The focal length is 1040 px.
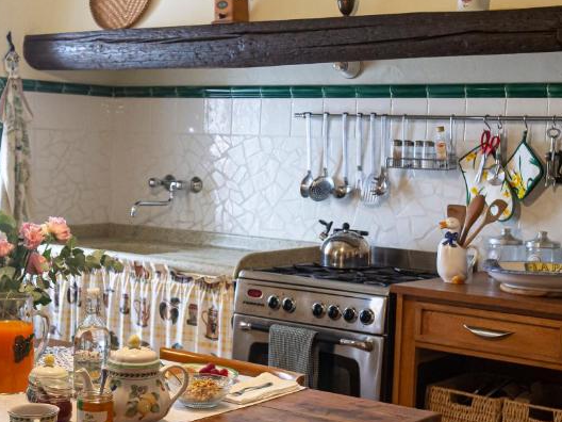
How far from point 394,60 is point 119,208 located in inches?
73.7

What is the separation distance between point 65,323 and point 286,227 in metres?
1.11

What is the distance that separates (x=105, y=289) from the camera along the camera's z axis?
456cm

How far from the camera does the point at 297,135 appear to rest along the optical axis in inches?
183

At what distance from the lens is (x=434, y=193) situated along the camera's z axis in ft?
13.9

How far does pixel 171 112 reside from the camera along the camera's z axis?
520cm

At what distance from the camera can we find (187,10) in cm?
466

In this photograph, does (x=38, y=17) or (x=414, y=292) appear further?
(x=38, y=17)

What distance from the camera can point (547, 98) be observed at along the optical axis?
3.97 m

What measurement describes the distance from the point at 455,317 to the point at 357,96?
130 cm

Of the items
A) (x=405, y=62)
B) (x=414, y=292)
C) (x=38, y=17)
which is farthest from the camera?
(x=38, y=17)

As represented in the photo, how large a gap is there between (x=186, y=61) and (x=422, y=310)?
1.58 meters

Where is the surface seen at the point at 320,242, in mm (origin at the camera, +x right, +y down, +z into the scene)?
(176, 139, 4602)

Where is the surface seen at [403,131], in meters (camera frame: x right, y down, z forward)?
(0.51, -0.33, 4.34)

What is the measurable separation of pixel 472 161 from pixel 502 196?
0.63ft

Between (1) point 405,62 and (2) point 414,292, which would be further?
(1) point 405,62

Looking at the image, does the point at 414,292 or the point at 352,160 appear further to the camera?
the point at 352,160

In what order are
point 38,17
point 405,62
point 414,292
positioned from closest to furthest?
point 414,292 < point 405,62 < point 38,17

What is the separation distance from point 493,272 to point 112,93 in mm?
2630

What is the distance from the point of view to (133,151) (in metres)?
5.40

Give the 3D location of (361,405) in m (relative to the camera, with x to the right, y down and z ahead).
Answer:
(0.19, 0.46, 2.44)

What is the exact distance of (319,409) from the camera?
2.38m

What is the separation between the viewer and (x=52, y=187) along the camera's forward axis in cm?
518
